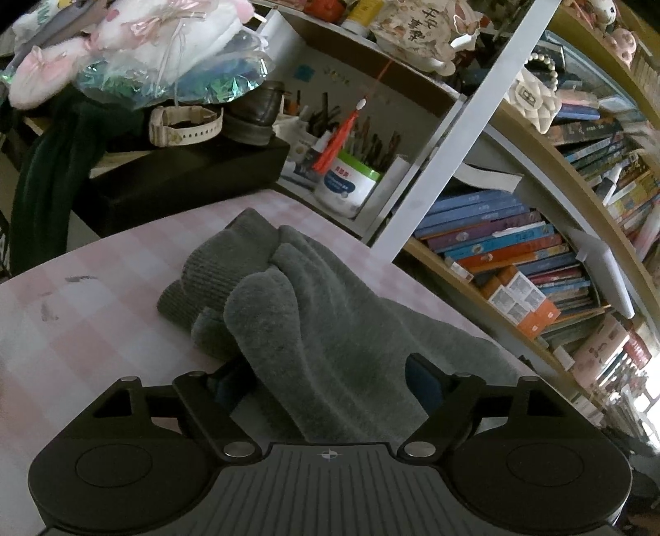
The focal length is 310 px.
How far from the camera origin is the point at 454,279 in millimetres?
497

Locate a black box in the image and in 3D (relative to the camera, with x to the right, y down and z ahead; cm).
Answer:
(186, 177), at (-14.2, -10.5, 26.6)

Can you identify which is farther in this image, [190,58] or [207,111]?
[207,111]

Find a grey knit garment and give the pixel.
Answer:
(330,313)

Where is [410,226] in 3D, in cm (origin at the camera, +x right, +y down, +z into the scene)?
(12.1, -8.8, 45.6)

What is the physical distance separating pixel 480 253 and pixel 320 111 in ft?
1.423

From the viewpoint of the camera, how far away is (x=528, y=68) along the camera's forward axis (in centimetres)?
35.8

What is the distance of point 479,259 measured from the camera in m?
0.532

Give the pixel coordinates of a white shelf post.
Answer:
(454, 136)

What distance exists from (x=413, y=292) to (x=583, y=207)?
0.418 meters

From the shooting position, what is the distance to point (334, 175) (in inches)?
20.10

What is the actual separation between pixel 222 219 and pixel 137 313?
0.537 feet

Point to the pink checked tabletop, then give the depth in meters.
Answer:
[103, 297], 0.137 meters

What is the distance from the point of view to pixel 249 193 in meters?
0.399

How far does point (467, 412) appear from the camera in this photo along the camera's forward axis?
71 millimetres

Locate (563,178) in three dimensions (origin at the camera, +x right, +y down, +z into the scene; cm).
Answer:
(42.4, -19.4, 42.1)

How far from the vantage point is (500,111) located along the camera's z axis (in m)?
0.390

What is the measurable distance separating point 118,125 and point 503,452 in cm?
32.1

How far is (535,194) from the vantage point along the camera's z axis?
1.841 ft

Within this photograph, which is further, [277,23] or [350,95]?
[350,95]

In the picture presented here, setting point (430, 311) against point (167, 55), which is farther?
point (430, 311)
